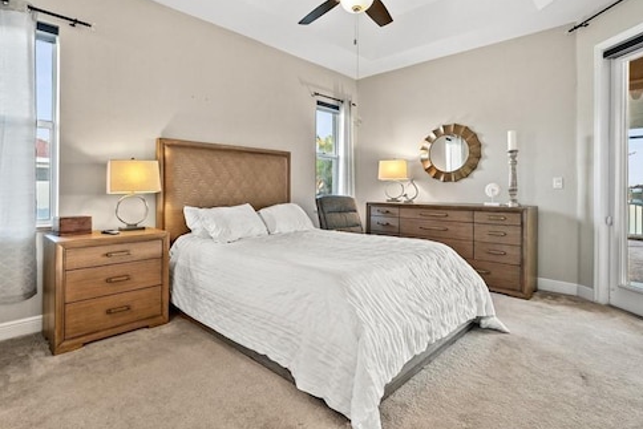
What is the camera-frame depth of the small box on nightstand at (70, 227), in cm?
269.1
